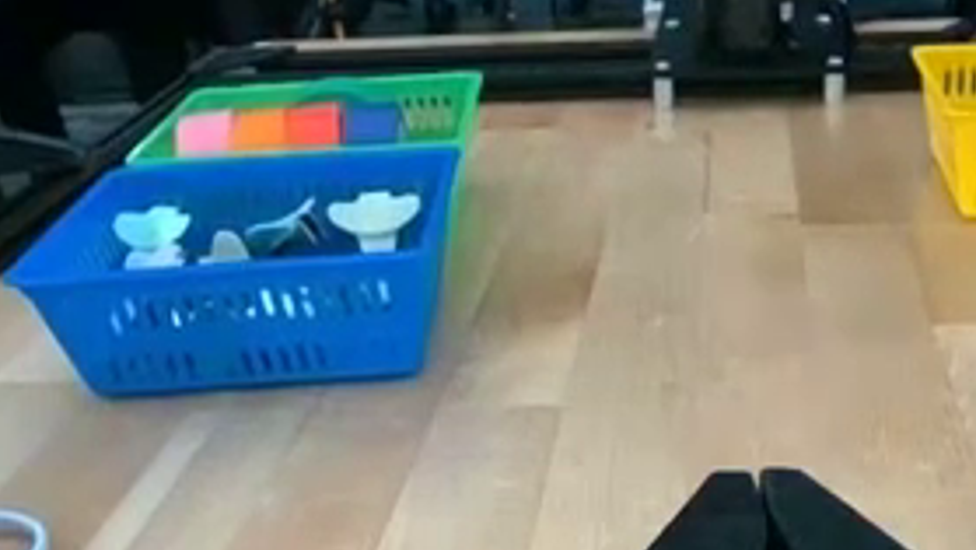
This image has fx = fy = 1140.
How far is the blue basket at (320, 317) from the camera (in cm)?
39.5
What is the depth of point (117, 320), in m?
0.405
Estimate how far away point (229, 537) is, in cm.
35.0
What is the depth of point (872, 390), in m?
0.405
